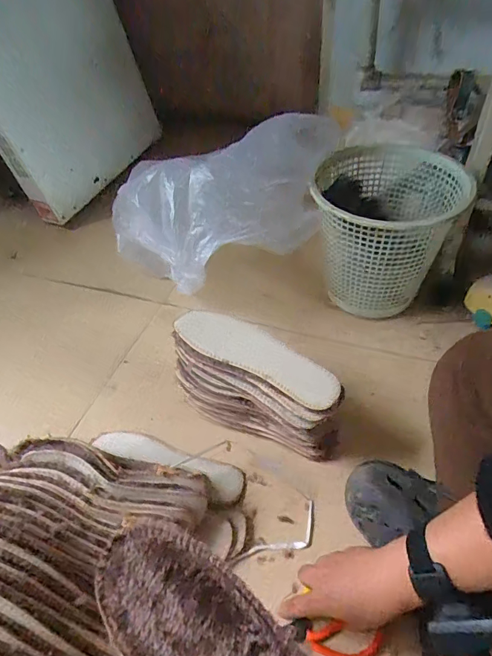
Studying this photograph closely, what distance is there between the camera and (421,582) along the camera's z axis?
37.9cm

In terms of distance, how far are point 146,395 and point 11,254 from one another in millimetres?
564

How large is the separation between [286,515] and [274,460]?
0.08 m

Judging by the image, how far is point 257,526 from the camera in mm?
571

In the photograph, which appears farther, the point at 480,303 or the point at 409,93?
the point at 409,93

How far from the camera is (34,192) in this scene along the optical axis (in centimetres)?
103.3

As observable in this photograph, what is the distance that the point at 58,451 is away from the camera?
53.1cm

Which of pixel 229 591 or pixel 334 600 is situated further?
pixel 334 600

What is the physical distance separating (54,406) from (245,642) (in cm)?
59.1

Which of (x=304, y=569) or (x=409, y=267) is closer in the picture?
(x=304, y=569)

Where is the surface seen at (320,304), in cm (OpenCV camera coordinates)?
(15.2, -4.7, 85.9)

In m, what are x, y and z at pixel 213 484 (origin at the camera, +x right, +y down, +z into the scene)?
(-0.047, 0.223, 0.602)

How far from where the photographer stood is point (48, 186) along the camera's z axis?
40.15 inches

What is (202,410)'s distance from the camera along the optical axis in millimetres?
657

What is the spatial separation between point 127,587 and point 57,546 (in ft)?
0.73

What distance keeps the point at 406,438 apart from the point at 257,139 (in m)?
0.50

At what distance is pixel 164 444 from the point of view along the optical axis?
26.01 inches

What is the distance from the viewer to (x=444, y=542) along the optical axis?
378 millimetres

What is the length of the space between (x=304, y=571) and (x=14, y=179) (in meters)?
1.08

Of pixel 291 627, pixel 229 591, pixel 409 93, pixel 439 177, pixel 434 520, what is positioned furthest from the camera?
pixel 409 93

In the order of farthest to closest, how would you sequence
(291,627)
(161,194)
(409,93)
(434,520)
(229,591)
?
(409,93)
(161,194)
(291,627)
(434,520)
(229,591)

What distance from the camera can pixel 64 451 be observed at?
0.53m

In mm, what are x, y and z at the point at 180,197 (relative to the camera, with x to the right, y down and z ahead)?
(-104, -207, 670)
